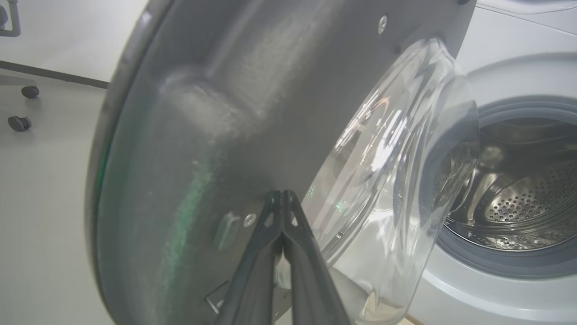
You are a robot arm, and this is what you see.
From where the picture was taken, the surface at (419,304) is about 48.7 centimetres away.
From where the picture was taken, the surface at (534,78) is about 29.6 centimetres away.
From where the picture was taken, the surface at (538,207) is about 36.1 centimetres away.
From where the picture was taken, the surface at (504,53) is about 30.4 centimetres away.
From where the picture was taken, the surface at (490,297) is about 40.9 centimetres away.
From where the picture was taken, the surface at (536,220) is about 36.4 centimetres away.
In this image, the depth of the surface at (538,112) is roughly 30.7 centimetres.
